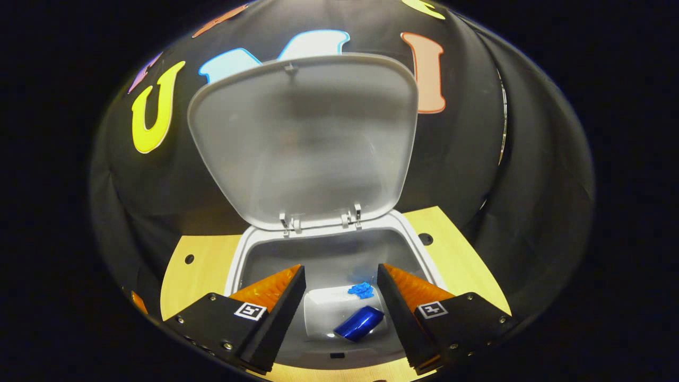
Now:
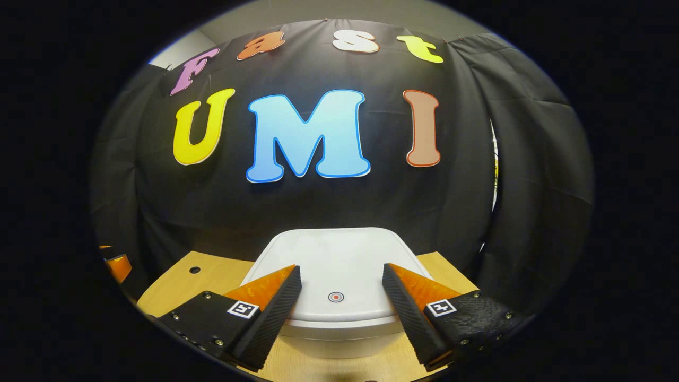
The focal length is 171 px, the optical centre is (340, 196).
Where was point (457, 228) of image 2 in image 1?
[458, 184]
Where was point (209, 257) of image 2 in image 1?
[199, 239]
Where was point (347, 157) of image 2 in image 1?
hidden
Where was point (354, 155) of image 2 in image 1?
hidden
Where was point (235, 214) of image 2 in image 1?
[209, 190]
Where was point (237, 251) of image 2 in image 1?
[225, 224]
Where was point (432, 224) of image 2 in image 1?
[432, 178]
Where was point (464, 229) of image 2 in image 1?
[465, 186]
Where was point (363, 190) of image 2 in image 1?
hidden
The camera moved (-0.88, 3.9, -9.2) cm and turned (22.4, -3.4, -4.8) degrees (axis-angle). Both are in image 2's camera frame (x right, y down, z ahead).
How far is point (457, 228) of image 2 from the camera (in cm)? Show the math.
Match in image 1: (458, 184)
Lens distortion: too large to triangulate
Estimated depth: about 56.5 cm
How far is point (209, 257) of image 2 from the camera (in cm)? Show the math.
Match in image 1: (199, 239)
Lens distortion: too large to triangulate
Estimated depth: about 51.8 cm
